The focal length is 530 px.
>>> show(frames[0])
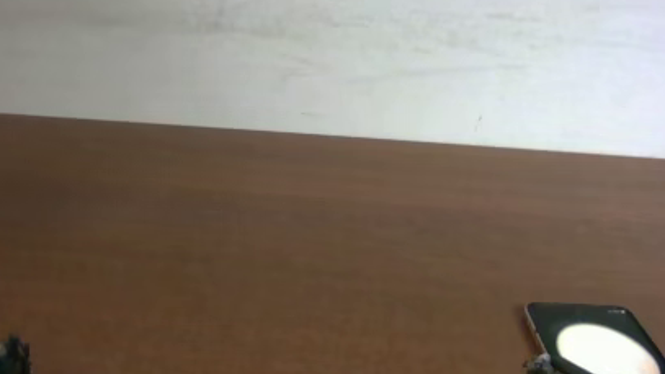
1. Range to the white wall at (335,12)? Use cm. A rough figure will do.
57
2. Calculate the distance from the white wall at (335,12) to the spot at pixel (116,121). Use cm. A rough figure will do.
30
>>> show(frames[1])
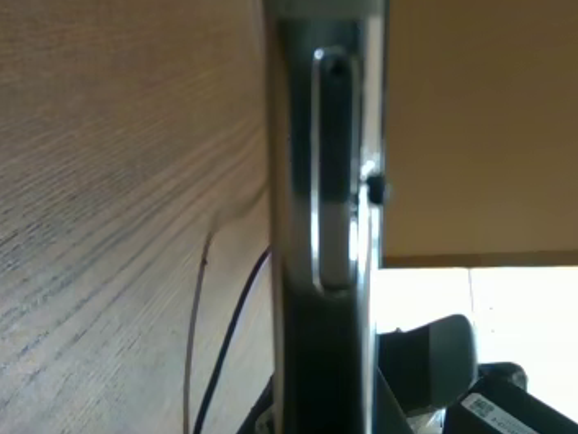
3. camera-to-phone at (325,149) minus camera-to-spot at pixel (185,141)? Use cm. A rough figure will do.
-25
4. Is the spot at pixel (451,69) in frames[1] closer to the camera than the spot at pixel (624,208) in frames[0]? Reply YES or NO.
NO.
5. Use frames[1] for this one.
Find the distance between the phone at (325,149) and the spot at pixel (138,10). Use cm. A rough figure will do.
25
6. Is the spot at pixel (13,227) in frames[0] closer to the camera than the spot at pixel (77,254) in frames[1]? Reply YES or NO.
NO.
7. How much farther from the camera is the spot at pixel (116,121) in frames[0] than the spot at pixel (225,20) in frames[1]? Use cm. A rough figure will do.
26
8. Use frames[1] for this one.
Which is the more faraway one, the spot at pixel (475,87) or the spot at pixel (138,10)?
spot at pixel (475,87)
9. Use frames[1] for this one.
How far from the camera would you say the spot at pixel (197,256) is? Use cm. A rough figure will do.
31
